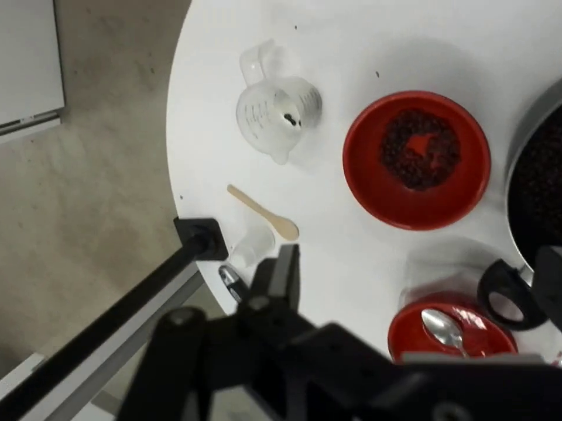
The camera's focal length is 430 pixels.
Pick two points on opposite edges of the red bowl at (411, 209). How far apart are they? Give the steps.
Physical size ≈ 16.0 cm
Edges: (343, 160), (490, 160)
Size in pixels = 490 - 343 = 147 px
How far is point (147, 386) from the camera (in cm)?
8.5
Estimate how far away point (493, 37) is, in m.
0.448
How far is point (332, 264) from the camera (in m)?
0.652
